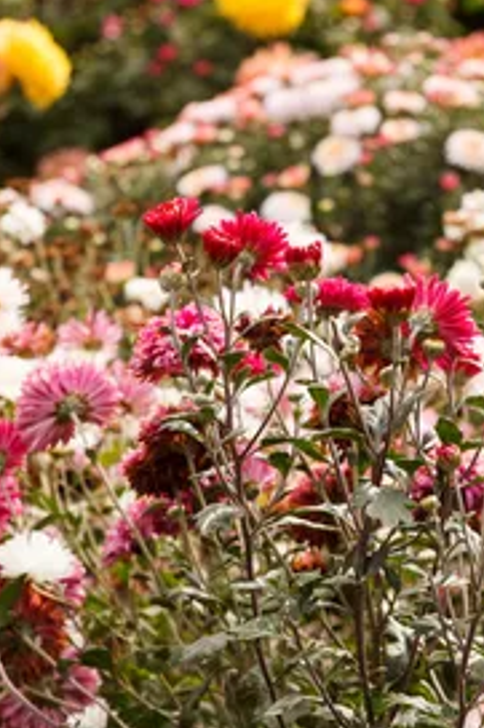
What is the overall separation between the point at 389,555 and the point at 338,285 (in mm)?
291

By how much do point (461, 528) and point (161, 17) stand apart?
6.55m

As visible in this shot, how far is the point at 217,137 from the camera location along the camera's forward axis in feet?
27.2

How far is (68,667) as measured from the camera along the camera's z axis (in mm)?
4735

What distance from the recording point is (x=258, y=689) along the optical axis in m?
4.80

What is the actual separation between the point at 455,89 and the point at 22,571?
3.83 metres

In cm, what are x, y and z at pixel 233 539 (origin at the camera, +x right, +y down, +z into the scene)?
(-1, 21, 482)

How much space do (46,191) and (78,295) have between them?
0.73 metres

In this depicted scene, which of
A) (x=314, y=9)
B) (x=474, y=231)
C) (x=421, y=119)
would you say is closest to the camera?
(x=474, y=231)

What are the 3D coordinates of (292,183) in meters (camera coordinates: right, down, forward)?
(0.10, -0.35, 7.84)

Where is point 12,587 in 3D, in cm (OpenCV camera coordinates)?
(-25, 24, 435)

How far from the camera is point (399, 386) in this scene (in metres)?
4.26

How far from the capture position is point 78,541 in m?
5.03

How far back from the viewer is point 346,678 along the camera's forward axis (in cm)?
480

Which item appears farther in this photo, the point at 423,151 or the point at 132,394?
the point at 423,151

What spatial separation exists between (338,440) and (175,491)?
21 centimetres

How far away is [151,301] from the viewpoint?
6048 mm

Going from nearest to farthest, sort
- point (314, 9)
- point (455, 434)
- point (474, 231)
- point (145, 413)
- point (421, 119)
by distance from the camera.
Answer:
point (455, 434)
point (145, 413)
point (474, 231)
point (421, 119)
point (314, 9)

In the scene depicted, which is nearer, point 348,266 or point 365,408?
point 365,408

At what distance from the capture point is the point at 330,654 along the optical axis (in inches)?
180

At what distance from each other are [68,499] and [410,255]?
8.88ft

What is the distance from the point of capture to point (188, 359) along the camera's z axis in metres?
4.30

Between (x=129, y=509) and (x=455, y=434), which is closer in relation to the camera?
(x=455, y=434)
